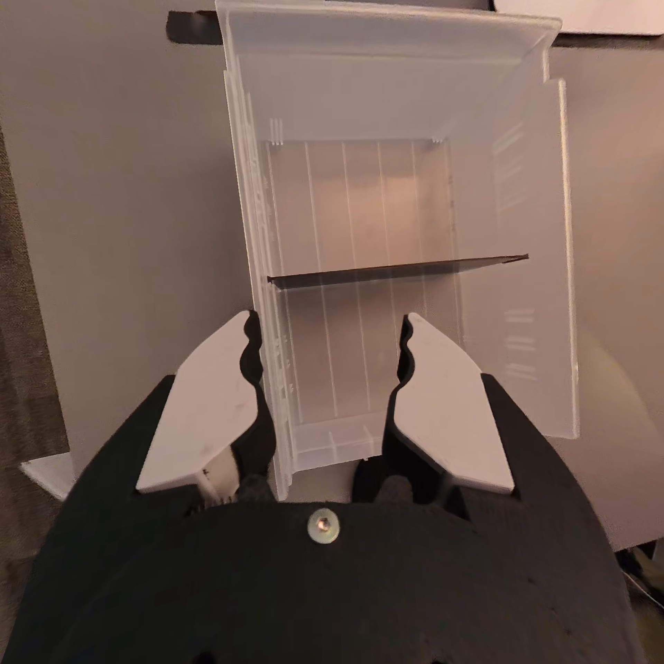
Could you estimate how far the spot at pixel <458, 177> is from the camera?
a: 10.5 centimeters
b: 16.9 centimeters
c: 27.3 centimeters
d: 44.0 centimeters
c
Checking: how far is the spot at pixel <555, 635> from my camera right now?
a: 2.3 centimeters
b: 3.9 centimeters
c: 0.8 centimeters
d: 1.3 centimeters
b
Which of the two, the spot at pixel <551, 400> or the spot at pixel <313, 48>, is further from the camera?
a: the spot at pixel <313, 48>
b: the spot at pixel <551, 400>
b
